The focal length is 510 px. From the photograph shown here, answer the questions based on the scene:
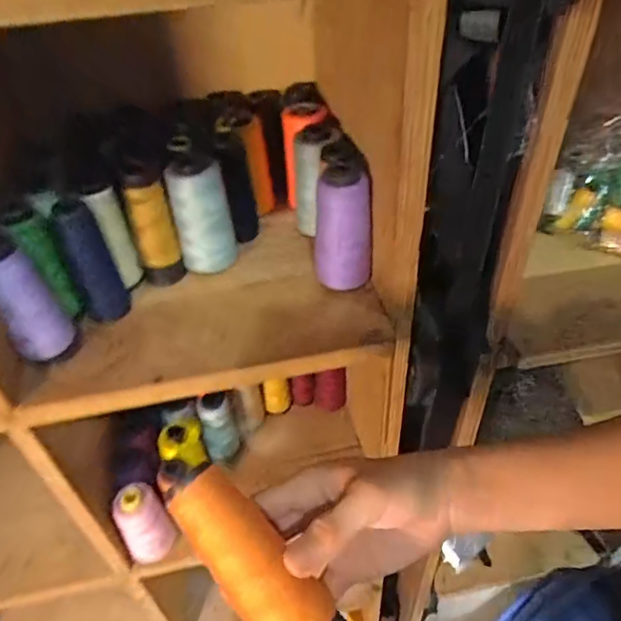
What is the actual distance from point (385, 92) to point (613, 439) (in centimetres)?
27.8

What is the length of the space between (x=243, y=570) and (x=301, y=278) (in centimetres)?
31.1

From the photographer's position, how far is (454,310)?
0.500 metres

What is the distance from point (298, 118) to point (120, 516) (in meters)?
0.477

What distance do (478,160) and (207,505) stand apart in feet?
1.014

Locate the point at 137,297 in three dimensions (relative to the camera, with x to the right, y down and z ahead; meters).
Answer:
(-0.169, -0.012, 0.500)

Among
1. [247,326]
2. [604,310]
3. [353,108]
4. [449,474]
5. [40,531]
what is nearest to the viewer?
[449,474]

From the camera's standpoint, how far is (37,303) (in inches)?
16.09

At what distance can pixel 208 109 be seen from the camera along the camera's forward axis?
0.549 metres

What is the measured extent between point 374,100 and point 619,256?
368mm

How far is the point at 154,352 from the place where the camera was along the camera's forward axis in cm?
45.4

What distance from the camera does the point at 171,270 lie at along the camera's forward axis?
1.695ft

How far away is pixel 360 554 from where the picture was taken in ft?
0.996

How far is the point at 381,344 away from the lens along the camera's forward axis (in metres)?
0.444

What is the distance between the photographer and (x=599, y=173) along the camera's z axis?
1.847 ft

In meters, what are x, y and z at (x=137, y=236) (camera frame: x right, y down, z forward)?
(-0.162, -0.069, 0.481)

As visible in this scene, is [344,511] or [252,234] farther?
[252,234]

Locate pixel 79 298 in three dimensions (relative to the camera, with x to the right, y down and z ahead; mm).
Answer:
(-210, -11, 465)

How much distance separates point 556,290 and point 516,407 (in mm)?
302

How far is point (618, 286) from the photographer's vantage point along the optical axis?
550mm

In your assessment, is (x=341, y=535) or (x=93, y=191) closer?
(x=341, y=535)

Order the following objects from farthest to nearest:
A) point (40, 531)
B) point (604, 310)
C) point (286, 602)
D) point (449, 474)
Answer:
1. point (40, 531)
2. point (604, 310)
3. point (449, 474)
4. point (286, 602)

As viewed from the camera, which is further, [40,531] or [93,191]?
[40,531]
